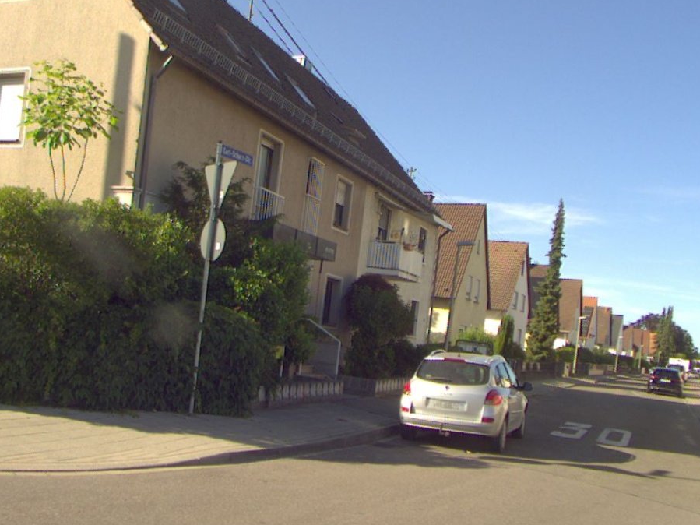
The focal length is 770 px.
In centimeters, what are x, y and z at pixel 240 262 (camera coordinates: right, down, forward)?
(-197, 1, 1360)

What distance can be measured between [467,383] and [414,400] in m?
0.94

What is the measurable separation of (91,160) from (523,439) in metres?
9.61

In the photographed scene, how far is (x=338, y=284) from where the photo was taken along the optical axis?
2308 centimetres

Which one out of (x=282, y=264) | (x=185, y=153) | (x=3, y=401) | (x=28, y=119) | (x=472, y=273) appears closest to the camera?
(x=3, y=401)

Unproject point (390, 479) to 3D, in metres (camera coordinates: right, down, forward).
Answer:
(0.47, 2.44, 8.93)

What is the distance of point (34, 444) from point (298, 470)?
9.64 ft

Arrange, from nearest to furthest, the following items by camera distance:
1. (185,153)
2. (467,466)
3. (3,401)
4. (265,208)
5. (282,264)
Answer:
(3,401) < (467,466) < (282,264) < (185,153) < (265,208)

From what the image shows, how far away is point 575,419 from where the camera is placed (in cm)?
2103

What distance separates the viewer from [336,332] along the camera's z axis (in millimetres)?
22976

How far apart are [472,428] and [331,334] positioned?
286 inches

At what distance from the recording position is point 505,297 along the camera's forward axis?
59.7 metres

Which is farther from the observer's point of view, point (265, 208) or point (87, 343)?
point (265, 208)

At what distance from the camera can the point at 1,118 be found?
49.8ft

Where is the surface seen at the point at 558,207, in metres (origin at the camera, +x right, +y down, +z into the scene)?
(15.11, -3.75, 59.08)

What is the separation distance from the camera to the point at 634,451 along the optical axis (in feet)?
50.6

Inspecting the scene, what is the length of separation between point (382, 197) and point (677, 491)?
1613cm

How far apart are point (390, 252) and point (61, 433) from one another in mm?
17470

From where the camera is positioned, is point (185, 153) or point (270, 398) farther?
point (185, 153)

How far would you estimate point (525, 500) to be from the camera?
8.64m

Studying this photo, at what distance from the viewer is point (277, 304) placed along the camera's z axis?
501 inches

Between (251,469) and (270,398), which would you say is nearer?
(251,469)

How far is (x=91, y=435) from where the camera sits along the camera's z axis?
844 cm
